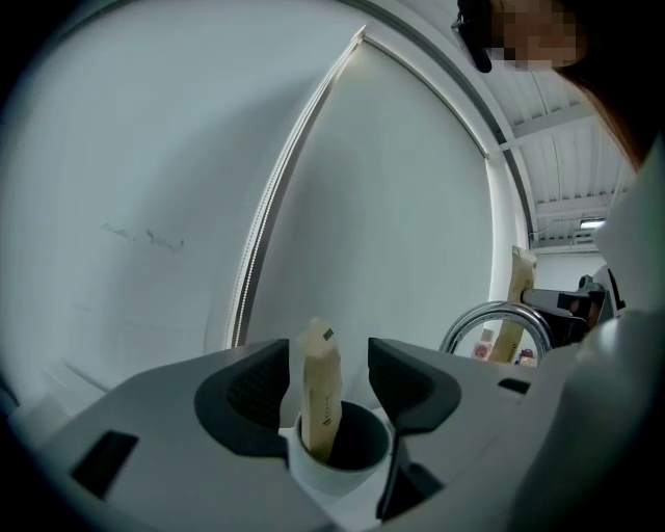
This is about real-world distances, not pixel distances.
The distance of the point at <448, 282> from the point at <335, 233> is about 21.7 inches.
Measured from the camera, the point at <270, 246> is 11.9 inches away.
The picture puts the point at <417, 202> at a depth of 19.5 inches.
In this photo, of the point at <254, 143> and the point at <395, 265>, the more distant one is the point at <395, 265>.
